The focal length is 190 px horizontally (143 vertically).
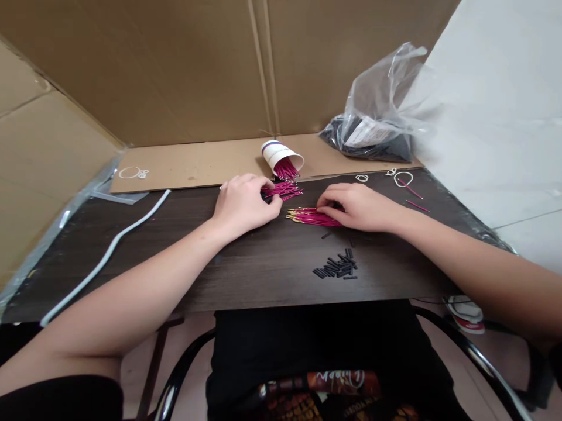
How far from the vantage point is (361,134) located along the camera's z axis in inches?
13.78

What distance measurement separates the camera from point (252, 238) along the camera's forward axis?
0.338 metres

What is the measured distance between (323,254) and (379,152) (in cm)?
31.1

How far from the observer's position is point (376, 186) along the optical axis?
0.399 metres

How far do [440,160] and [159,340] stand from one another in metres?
1.262

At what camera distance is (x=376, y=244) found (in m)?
0.308

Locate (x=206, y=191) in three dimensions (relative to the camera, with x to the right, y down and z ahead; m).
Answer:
(-0.163, -0.055, 0.419)

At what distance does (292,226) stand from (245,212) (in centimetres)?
10.5

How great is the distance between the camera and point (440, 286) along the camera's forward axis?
266 millimetres

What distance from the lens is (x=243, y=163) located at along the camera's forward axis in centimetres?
44.9

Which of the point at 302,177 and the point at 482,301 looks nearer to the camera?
the point at 482,301

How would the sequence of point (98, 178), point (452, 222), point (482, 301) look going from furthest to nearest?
point (98, 178)
point (452, 222)
point (482, 301)

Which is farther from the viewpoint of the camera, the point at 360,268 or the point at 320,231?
the point at 320,231

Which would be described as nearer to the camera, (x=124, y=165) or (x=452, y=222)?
(x=452, y=222)

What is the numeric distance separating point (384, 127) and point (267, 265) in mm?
359

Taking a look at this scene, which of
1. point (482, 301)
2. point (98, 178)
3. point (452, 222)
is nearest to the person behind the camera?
point (482, 301)

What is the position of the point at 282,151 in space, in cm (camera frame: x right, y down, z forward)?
(0.4, -15.3, 37.0)

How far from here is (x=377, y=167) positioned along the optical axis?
42.4 cm

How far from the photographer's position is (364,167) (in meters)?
0.425

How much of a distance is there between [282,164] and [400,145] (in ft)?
0.843

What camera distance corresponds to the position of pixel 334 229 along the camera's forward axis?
0.334m

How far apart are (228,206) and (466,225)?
0.425 meters

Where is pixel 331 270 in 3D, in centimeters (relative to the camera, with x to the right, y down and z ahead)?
(7.9, 12.4, 28.5)
